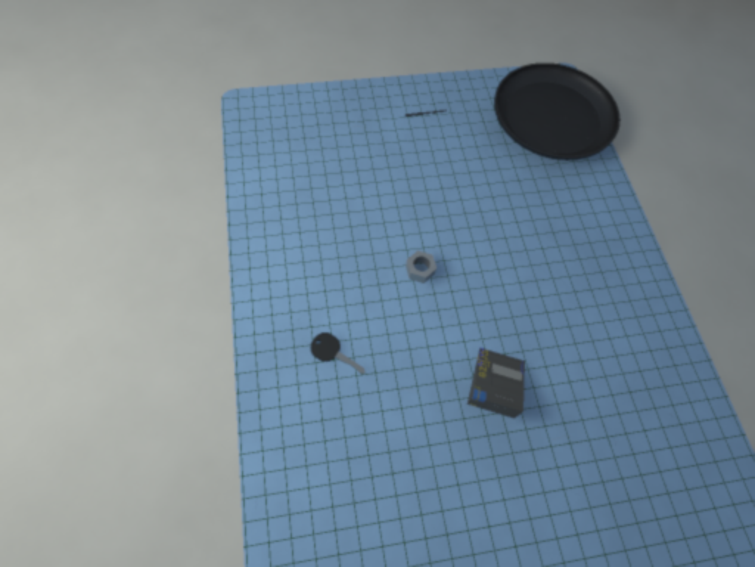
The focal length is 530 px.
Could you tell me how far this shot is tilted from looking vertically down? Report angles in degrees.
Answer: 27
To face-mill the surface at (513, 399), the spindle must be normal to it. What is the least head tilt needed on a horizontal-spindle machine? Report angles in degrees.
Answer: 65
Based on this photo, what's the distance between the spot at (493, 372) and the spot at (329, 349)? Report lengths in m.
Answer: 0.145
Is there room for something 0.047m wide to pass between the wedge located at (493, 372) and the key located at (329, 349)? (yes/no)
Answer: yes
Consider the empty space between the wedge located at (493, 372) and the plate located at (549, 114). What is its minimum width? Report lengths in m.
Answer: 0.228
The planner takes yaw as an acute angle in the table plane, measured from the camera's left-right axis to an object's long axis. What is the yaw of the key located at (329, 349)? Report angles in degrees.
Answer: 33
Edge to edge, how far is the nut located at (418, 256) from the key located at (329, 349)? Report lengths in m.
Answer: 0.092
